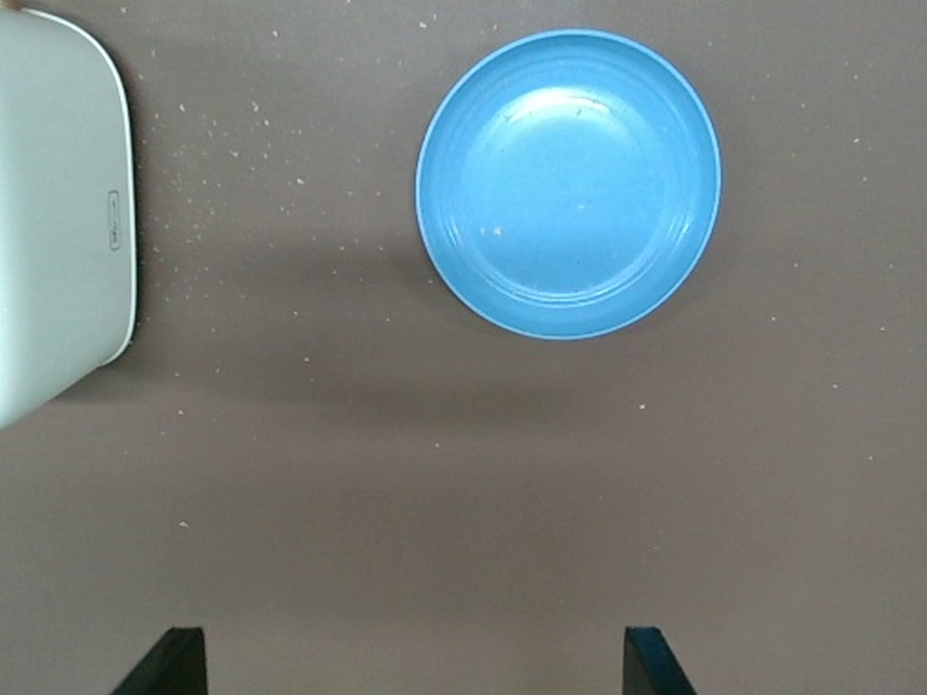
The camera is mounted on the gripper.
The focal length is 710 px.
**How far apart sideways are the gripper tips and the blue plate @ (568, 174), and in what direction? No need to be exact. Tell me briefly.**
0.08 m right, approximately.

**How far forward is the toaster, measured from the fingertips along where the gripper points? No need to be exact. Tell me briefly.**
Close to 0.19 m.

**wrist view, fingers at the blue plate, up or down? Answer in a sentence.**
The gripper should go up.

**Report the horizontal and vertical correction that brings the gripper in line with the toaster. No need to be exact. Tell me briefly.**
Roughly 0.21 m left and 0.13 m up.

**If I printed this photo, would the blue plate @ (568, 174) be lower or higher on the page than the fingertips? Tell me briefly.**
The blue plate @ (568, 174) is higher in the photo.

